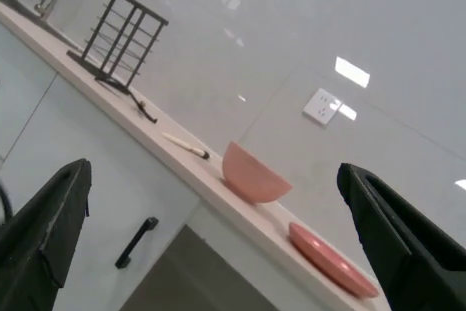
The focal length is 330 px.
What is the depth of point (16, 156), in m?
0.65
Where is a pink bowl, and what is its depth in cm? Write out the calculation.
Position in the image: (254, 175)
Edge pixels: (222, 159), (277, 199)
Size in pixels = sqrt((277 - 222)**2 + (199 - 159)**2) = 68 px
Actual size ~ 12.3 cm
Depth = focal length * actual size / size in pixels = 330 * 12.3 / 68 = 59.7 cm
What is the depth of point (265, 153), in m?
1.04
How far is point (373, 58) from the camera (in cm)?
92.8
